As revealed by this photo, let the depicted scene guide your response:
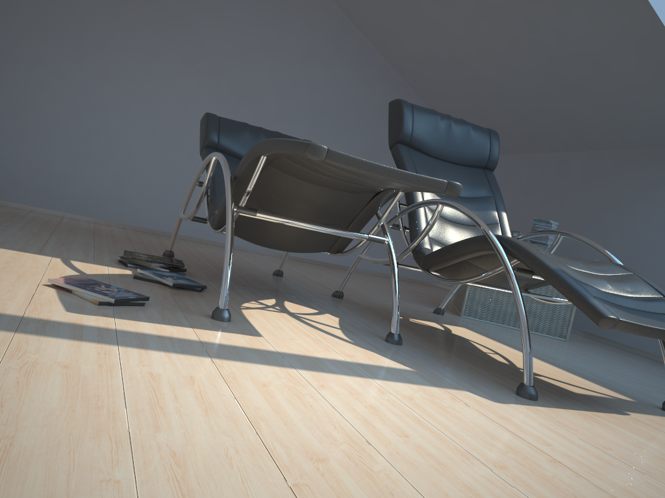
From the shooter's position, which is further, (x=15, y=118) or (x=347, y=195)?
(x=15, y=118)

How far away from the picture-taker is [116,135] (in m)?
4.97

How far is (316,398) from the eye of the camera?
1.47m

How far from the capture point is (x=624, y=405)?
7.34 feet

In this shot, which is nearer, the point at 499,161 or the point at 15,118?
the point at 15,118

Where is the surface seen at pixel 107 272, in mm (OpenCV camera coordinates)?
(-1043, 107, 2670)

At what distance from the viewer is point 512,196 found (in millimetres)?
5619

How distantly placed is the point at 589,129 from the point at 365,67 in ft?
7.40

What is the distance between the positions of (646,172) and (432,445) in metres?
3.80

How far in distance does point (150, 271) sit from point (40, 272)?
0.56 m

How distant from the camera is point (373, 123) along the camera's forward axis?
5868 mm

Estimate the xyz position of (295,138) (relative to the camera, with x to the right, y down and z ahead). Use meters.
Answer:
(-0.24, -0.73, 3.78)

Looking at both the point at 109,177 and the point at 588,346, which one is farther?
the point at 109,177

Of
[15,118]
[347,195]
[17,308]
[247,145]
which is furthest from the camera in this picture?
[15,118]

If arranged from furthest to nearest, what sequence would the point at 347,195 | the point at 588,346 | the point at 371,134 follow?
the point at 371,134 > the point at 588,346 > the point at 347,195

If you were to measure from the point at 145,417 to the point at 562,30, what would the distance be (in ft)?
12.5

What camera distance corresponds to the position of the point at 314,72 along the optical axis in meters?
5.56

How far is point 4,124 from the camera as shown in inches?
183

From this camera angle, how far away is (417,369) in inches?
81.5

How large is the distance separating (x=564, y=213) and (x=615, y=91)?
1.22 m

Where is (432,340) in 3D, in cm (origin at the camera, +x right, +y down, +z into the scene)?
(48, 44, 278)

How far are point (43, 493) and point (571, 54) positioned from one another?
4194 mm

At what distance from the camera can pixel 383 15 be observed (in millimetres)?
5172
